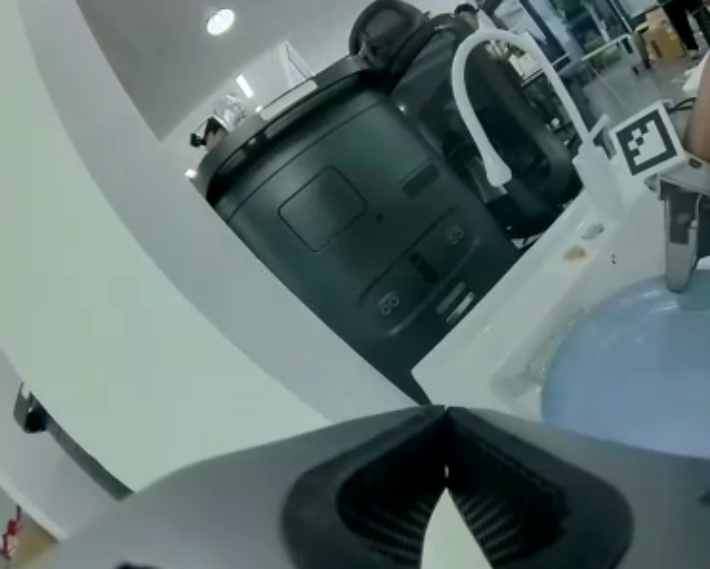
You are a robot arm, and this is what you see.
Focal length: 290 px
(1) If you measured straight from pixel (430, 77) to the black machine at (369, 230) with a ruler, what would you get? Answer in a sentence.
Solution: Pixel (430, 77) and the black machine at (369, 230) sit about 19 in from each other.
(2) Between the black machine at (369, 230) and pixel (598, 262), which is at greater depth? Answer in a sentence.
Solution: Comparing the black machine at (369, 230) with pixel (598, 262), the object at greater depth is the black machine at (369, 230).
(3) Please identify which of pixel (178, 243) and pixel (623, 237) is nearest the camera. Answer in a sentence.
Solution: In this photo, of pixel (178, 243) and pixel (623, 237), the one closer to the camera is pixel (178, 243).
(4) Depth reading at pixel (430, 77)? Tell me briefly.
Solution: Along the camera's viewing axis, pixel (430, 77) is 26 in out.
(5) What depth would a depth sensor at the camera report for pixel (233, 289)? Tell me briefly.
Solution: The camera is separated from pixel (233, 289) by 10 in.
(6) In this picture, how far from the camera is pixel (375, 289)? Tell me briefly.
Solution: Looking through the camera, pixel (375, 289) is about 25 in away.
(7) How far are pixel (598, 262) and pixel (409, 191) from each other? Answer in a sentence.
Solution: The actual distance between pixel (598, 262) and pixel (409, 191) is close to 17 in.
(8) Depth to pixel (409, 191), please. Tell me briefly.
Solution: Pixel (409, 191) sits 25 in from the camera.
